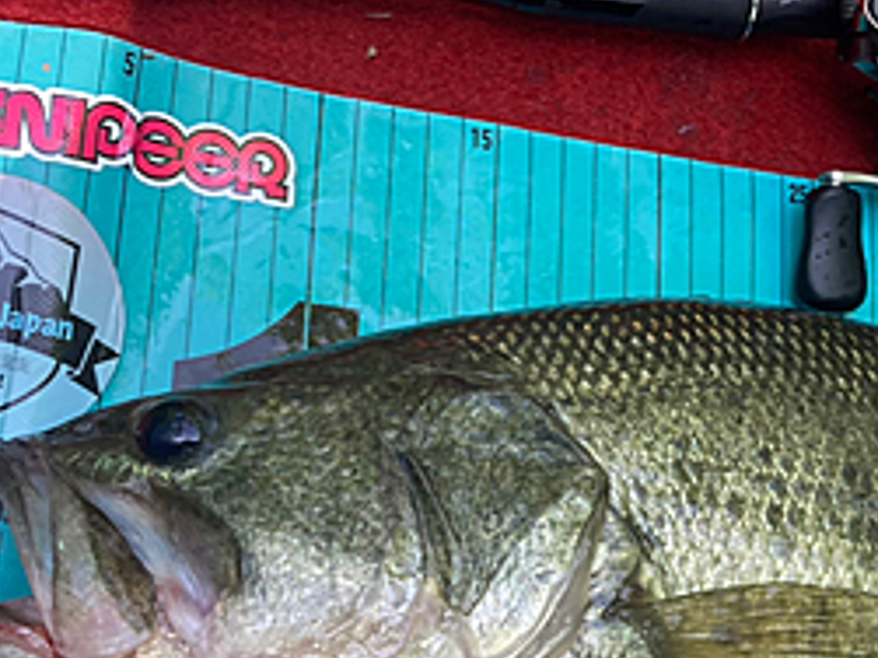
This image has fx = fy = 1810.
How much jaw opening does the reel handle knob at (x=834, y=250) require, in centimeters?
~1.8 cm
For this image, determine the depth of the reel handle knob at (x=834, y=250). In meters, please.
~0.518 m
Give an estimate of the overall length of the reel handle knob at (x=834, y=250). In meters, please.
~0.035 m
